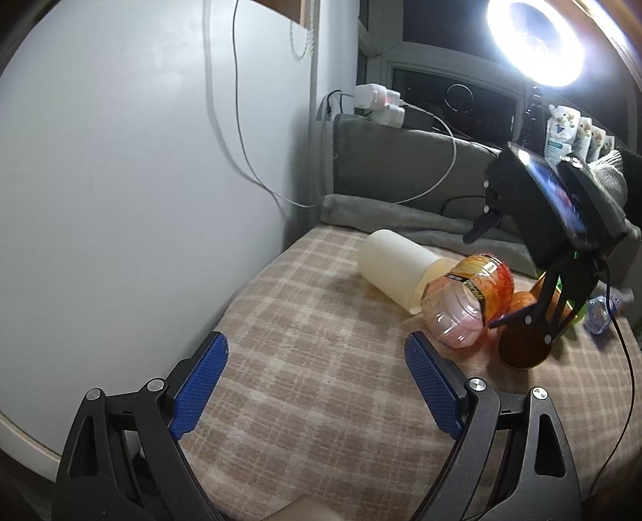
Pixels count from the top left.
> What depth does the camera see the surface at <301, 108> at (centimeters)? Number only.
38.4
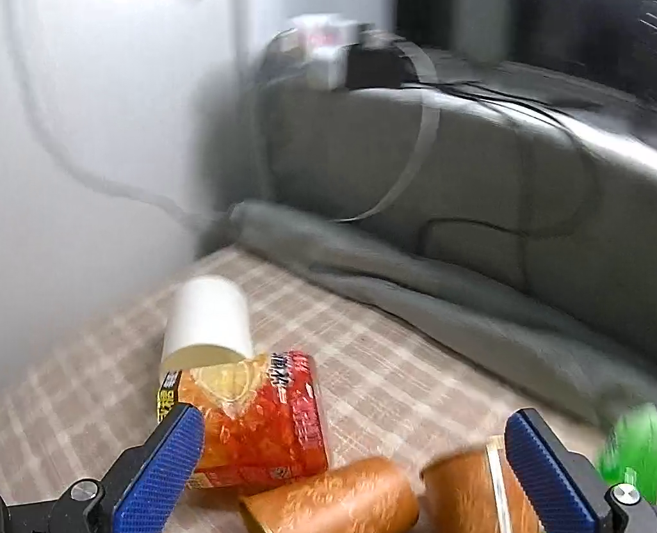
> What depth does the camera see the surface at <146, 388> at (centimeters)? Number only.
29.3
